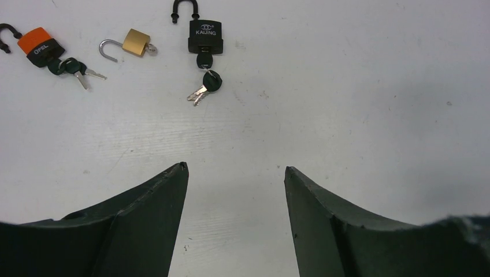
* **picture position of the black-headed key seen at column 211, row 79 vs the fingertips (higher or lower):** higher
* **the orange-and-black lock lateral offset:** 28.6 centimetres left
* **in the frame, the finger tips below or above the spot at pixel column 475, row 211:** above
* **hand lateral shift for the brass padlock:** 16.7 centimetres left
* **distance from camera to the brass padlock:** 39.4 centimetres
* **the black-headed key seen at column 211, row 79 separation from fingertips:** 28.3 centimetres
